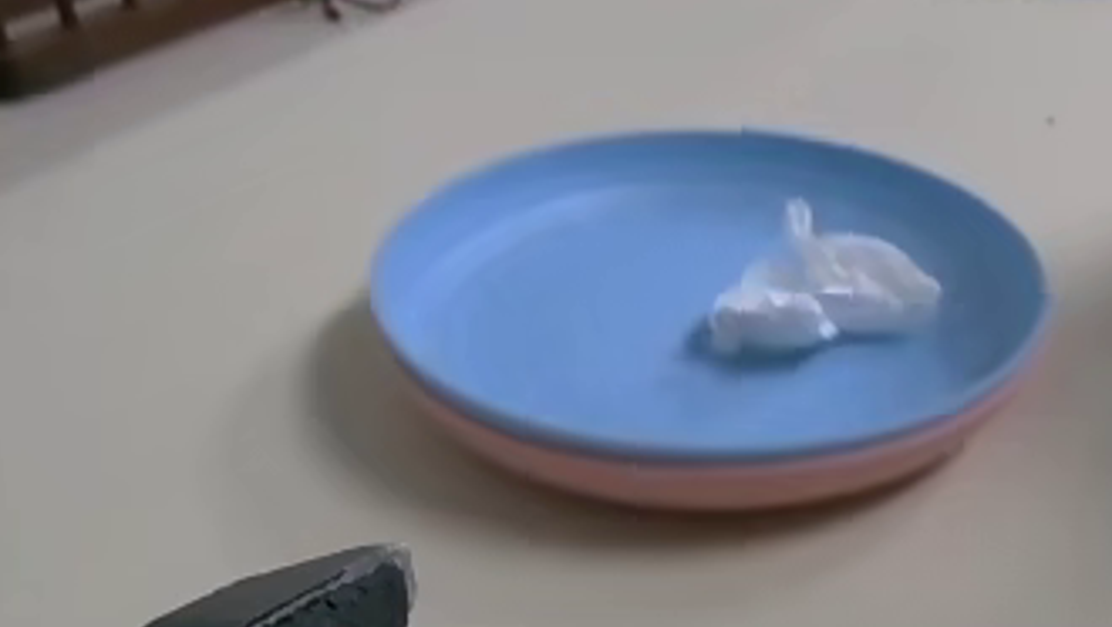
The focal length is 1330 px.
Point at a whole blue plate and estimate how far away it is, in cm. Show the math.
Pixel: (550, 284)
Opposite edges: (372, 296), (1046, 296)
Span in the image = 1046 - 372 = 674 px
Physical span ≈ 18.7 cm
Distance from the camera = focal length * physical span / span in the image = 1330 * 18.7 / 674 = 36.9 cm
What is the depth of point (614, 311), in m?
0.40
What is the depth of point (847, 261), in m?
0.40
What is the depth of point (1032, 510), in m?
0.33
